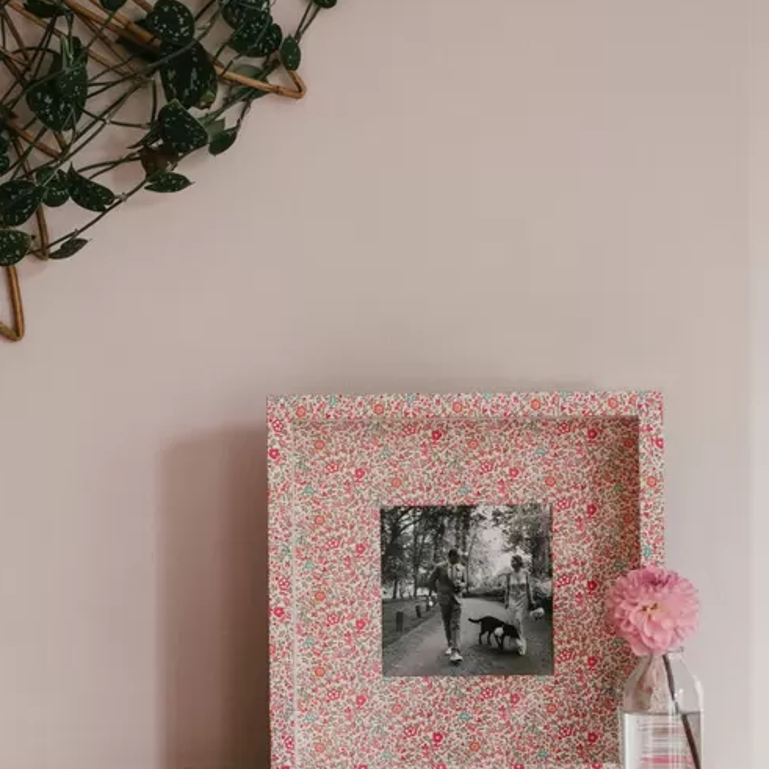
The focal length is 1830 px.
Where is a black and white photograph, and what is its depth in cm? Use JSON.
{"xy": [467, 589], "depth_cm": 119.9}
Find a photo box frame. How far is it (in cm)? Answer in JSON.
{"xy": [444, 561], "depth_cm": 119.9}
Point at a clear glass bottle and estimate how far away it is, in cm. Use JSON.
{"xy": [663, 729], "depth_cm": 115.0}
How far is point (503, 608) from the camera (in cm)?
119.9
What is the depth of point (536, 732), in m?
1.193
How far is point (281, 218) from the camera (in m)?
1.253
